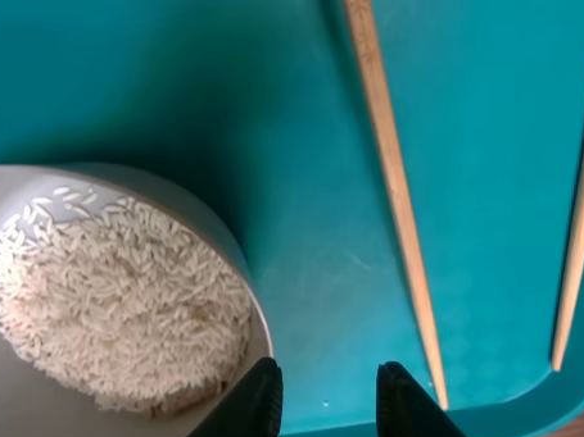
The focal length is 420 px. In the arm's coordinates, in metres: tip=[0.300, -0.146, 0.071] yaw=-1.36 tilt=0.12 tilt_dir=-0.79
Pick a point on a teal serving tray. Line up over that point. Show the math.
Teal serving tray: pixel (199, 90)
Where the gripper would land: (310, 244)
Error right in the image ≈ -0.036 m
Error up in the image ≈ 0.059 m
Image right, in the arm's axes = (cos(yaw), sin(yaw)) = (cos(-1.36), sin(-1.36)) = (0.209, -0.978)
Image up, in the arm's axes = (-sin(yaw), cos(yaw)) = (0.978, 0.209)
Move = error right × image right + error up × image up = -0.036 × (0.209, -0.978) + 0.059 × (0.978, 0.209) = (0.050, 0.048) m
Target = tip + move = (0.300, -0.146) + (0.050, 0.048) = (0.350, -0.098) m
Distance to move = √(0.050² + 0.048²) = 0.069 m
Already lined up (within 0.02 m)? 0.069 ≥ 0.02, so no
